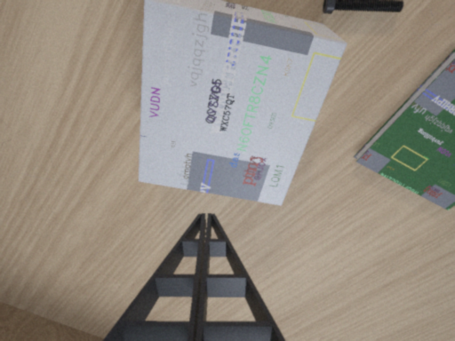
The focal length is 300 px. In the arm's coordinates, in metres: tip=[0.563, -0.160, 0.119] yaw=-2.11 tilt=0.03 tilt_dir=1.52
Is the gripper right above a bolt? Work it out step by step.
Bolt: pixel (363, 5)
Going straight down, the gripper lands at: (217, 132)
Error right in the image ≈ 0.102 m
Error up in the image ≈ 0.074 m
Image right, in the arm's axes = (cos(yaw), sin(yaw)) = (cos(-2.11), sin(-2.11)) = (-0.513, -0.858)
Image up, in the arm's axes = (-sin(yaw), cos(yaw)) = (0.858, -0.513)
Move = error right × image right + error up × image up = 0.102 × (-0.513, -0.858) + 0.074 × (0.858, -0.513) = (0.011, -0.125) m
Goal = tip + move = (0.563, -0.160) + (0.011, -0.125) = (0.574, -0.285) m
Distance to move = √(0.011² + (-0.125)²) = 0.125 m
Lined up (within 0.02 m)? 0.125 ≥ 0.02, so no
